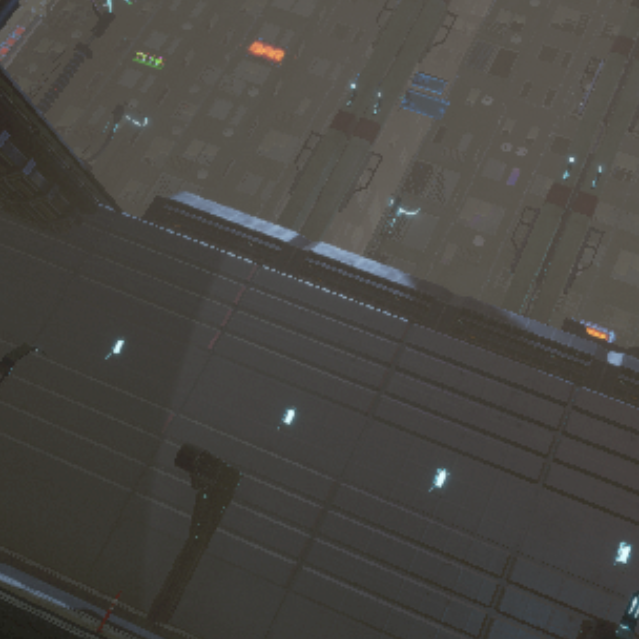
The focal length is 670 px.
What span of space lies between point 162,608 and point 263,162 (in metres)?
27.4

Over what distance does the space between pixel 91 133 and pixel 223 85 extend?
786 cm

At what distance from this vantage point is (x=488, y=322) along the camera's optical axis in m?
23.4

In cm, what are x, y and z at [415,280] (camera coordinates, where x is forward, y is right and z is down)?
(2495, 366, -137)

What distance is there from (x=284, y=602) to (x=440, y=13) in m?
28.6

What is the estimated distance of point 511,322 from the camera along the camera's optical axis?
76.2 ft

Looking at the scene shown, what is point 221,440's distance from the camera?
74.8 ft

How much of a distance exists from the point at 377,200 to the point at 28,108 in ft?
116

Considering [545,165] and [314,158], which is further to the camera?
[545,165]

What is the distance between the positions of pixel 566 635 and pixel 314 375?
37.9 ft

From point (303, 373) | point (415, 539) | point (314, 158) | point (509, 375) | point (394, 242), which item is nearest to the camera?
point (415, 539)

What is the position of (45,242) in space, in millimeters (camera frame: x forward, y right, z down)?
(27347, -9577, -2563)

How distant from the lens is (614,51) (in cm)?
3167

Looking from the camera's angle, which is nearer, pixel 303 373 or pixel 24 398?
pixel 303 373

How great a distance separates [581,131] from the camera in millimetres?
30282

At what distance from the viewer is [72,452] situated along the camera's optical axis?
2363cm

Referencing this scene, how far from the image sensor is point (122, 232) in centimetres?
2692

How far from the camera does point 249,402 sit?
76.7 ft

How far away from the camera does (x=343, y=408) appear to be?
22.6 meters

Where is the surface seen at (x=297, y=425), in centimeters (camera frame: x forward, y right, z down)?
(2269, -60, 361)

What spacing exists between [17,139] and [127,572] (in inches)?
547

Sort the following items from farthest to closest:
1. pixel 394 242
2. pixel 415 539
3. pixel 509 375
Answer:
pixel 394 242
pixel 509 375
pixel 415 539

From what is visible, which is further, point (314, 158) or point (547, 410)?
point (314, 158)
